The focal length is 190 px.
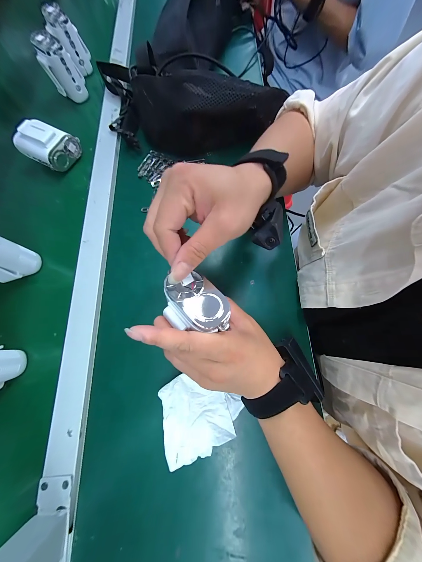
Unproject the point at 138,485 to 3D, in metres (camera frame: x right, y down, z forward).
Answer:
(-0.088, 0.249, 0.236)

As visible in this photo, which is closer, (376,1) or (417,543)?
(417,543)

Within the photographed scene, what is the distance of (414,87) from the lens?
154 mm

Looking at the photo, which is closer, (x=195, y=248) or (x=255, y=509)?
(x=195, y=248)

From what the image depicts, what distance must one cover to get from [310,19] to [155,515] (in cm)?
99.5

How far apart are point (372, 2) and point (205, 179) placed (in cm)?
65.1

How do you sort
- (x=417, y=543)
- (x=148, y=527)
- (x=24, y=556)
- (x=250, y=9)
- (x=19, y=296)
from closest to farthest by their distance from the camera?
(x=417, y=543)
(x=24, y=556)
(x=148, y=527)
(x=19, y=296)
(x=250, y=9)

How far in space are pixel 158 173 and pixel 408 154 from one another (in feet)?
1.096

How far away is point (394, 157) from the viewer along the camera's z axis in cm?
16.8

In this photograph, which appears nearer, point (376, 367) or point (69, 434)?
point (376, 367)

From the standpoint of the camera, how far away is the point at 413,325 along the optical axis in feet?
0.541

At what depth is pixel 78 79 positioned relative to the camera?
15.70 inches

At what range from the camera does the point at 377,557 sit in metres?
0.148

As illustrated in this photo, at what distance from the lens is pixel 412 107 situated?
15.7 cm

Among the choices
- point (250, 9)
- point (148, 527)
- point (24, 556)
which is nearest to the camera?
point (24, 556)

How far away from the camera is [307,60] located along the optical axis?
57.3cm

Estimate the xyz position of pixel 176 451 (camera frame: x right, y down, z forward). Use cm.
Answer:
(-3.9, 19.2, 21.8)

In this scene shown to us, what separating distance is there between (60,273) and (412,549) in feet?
1.717

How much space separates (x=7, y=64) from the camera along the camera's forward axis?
56.6 cm

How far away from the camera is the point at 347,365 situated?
0.192 metres

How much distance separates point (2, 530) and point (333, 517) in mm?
388

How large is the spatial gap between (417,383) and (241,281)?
0.215 m

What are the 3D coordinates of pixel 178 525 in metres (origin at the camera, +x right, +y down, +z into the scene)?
(-0.036, 0.276, 0.219)
